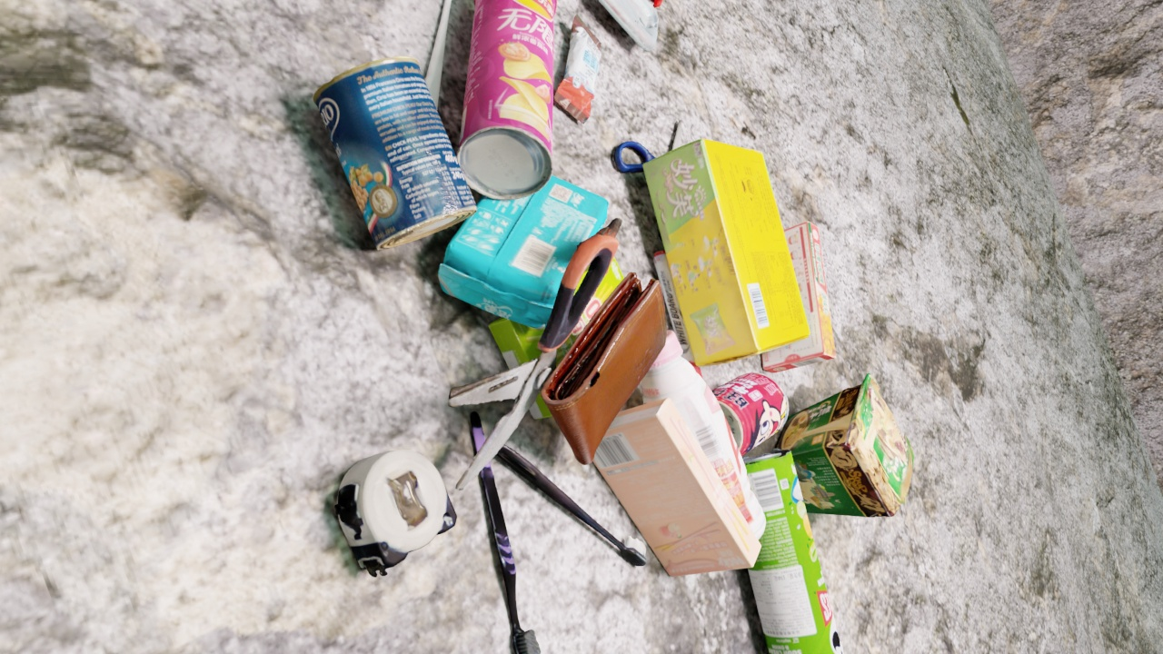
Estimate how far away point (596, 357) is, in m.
0.604
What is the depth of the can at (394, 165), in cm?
56.7
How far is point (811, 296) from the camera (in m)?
0.912
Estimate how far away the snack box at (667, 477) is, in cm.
68.0
